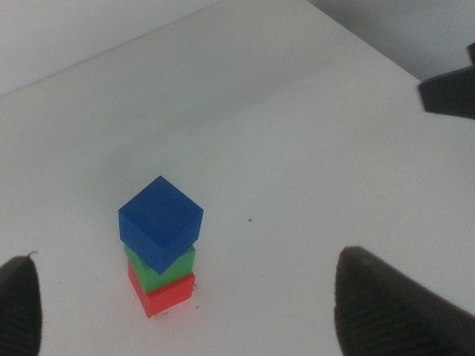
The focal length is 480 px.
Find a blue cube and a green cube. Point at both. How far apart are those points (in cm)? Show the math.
Blue cube: pixel (161, 216), depth ≈ 39.0 cm
Green cube: pixel (151, 280), depth ≈ 42.9 cm
Gap across the image ≈ 6.2 cm
Depth gap = 42.9 - 39.0 = 3.9 cm
Distance = sqrt(gap across the image^2 + depth gap^2) = sqrt(6.2^2 + 3.9^2) = 7.3 cm
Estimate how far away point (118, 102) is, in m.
0.662
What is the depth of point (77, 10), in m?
0.645
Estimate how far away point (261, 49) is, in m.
0.727
